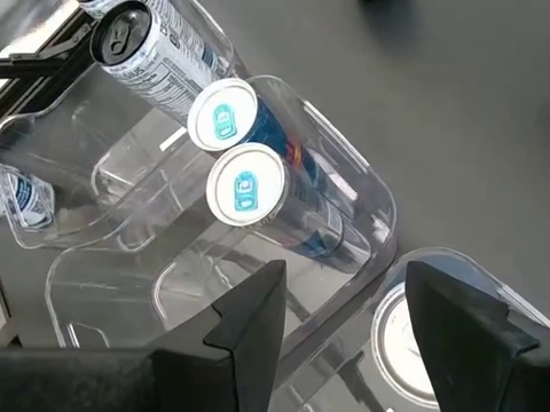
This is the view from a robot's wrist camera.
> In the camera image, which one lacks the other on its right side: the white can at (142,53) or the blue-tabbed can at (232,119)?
the blue-tabbed can
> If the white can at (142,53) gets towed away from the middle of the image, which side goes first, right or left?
left
